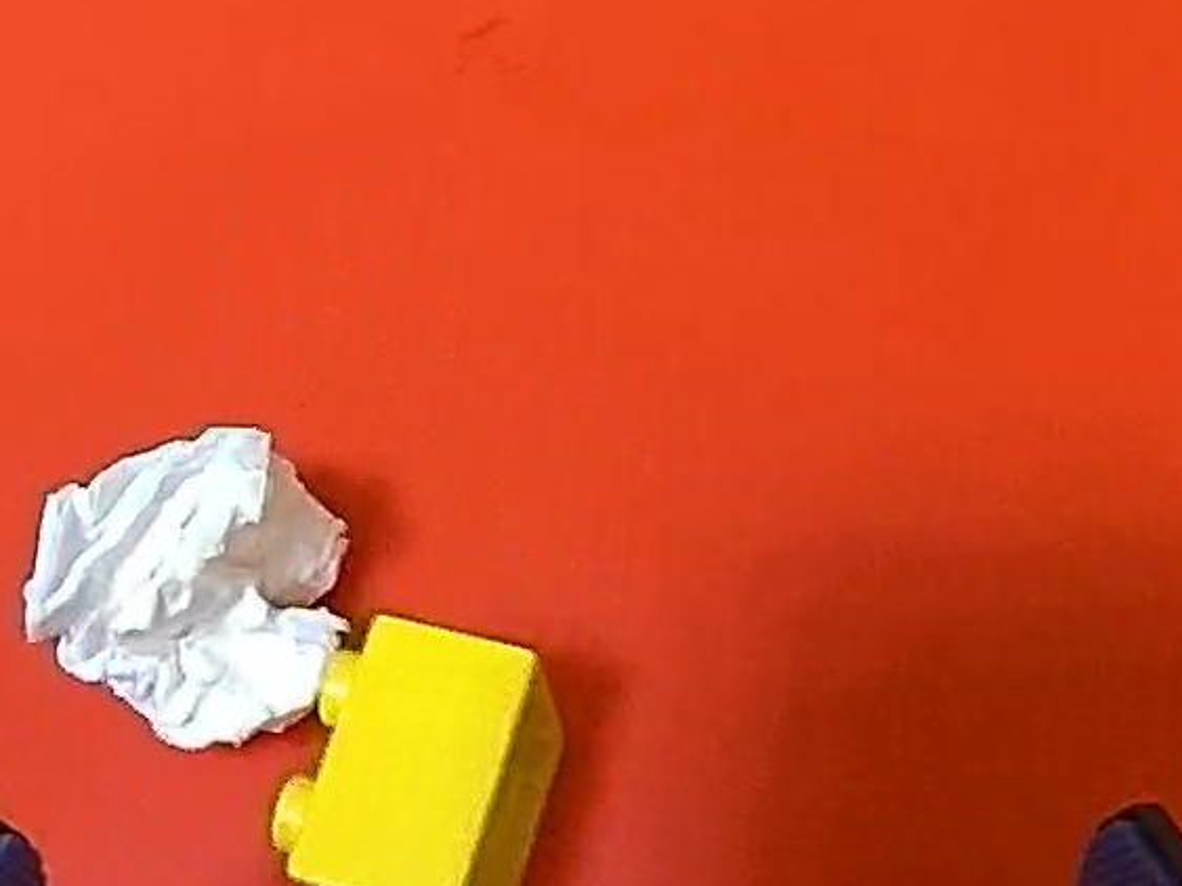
If each object's y is its pixel distance from the top edge of the image, which is farther from zero, the tissue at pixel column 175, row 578 or the yellow block at pixel column 420, row 815?
A: the yellow block
B: the tissue
-> A
Would you be wrong to say the tissue is in neither the centre nor the left of the picture?
A: yes
B: no
-> A
Taking horizontal pixel position as a number rising toward the right, does the yellow block at pixel column 420, row 815 score higher than the tissue?
A: no
B: yes
-> B
If fog creeps into the image from the top edge, which of the tissue or the yellow block at pixel column 420, row 815 is swallowed first?
A: the yellow block
B: the tissue
-> B
